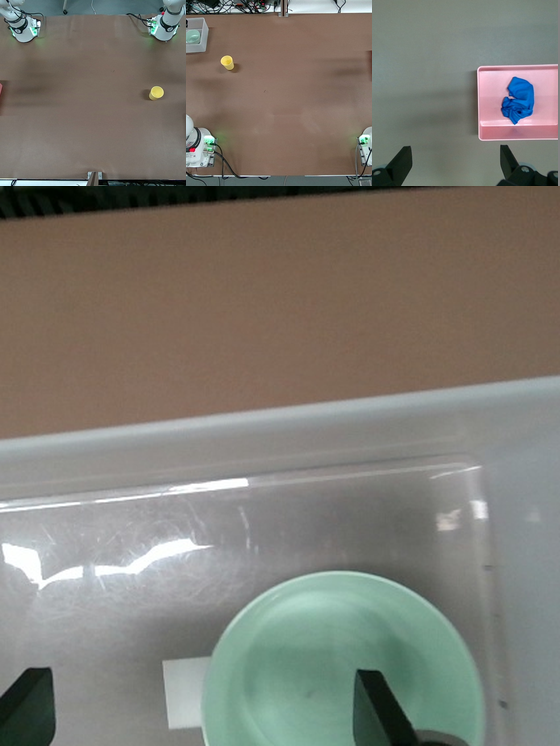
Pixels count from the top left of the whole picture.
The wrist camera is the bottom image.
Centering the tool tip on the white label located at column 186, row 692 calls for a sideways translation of 1.6 cm left.
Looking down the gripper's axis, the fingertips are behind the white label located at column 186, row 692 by 9.9 cm.
